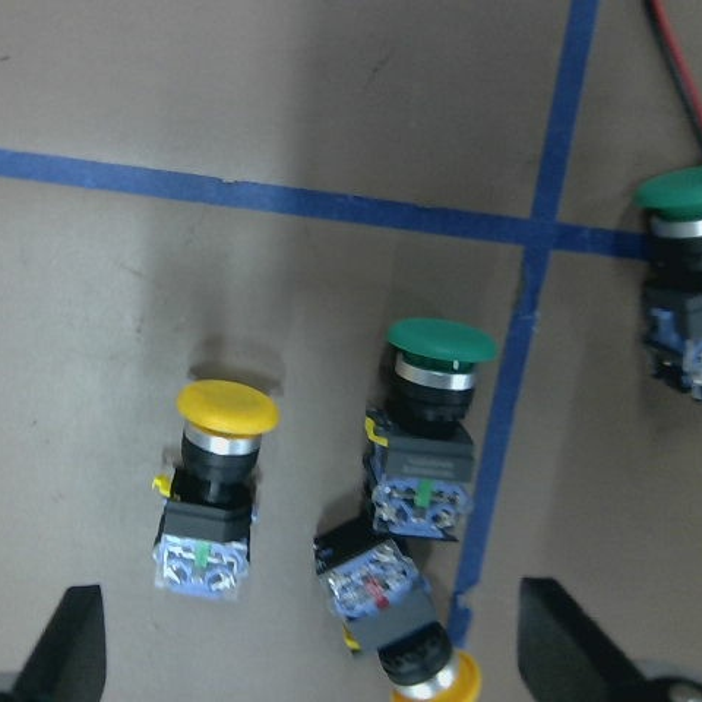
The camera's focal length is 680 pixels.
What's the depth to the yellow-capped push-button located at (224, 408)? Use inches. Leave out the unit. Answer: 9.5
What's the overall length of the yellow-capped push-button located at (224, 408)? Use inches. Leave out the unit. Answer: 1.4
